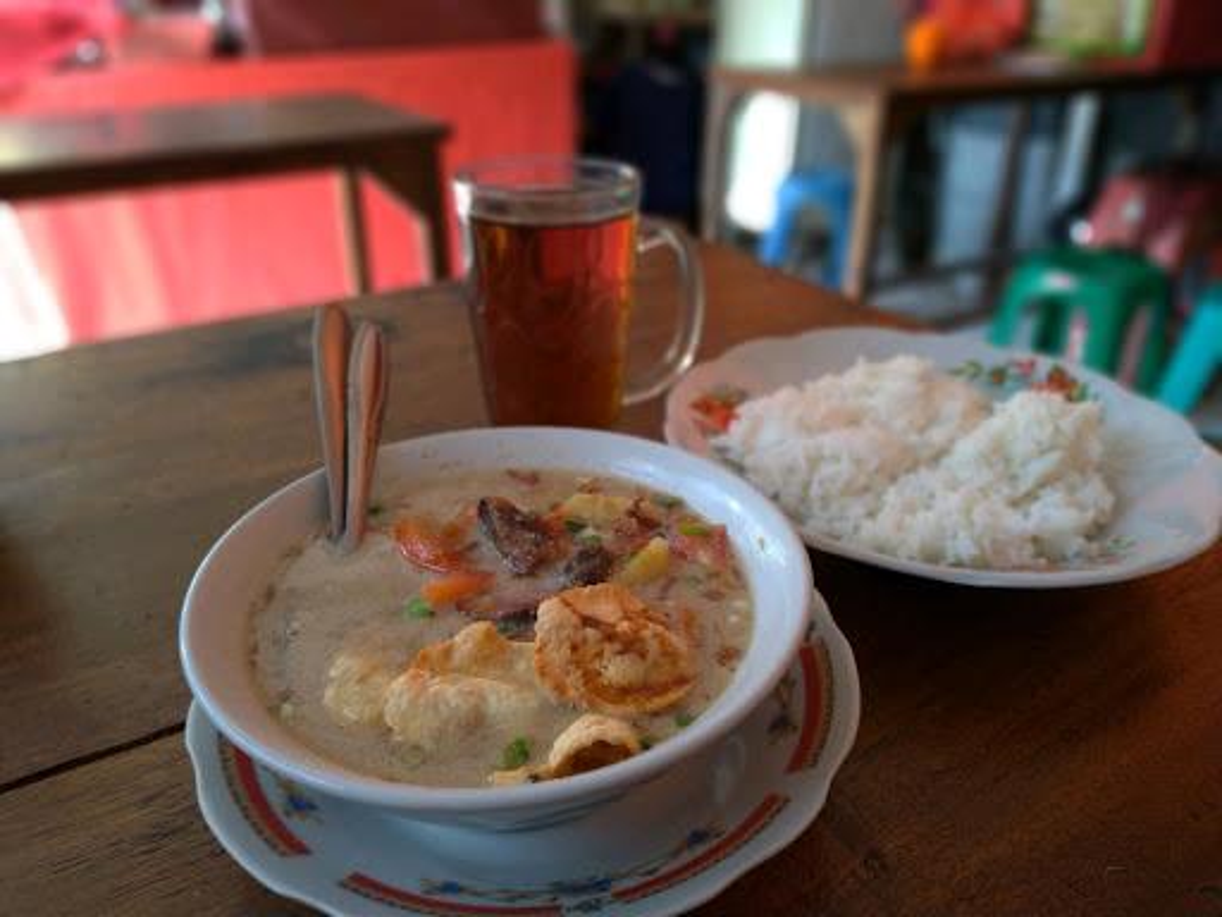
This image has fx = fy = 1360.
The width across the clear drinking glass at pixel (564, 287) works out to 106 millimetres.
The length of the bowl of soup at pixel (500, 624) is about 169 millimetres.
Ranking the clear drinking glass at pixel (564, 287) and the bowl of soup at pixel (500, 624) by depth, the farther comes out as the clear drinking glass.
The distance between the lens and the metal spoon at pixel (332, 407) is 442 millimetres.
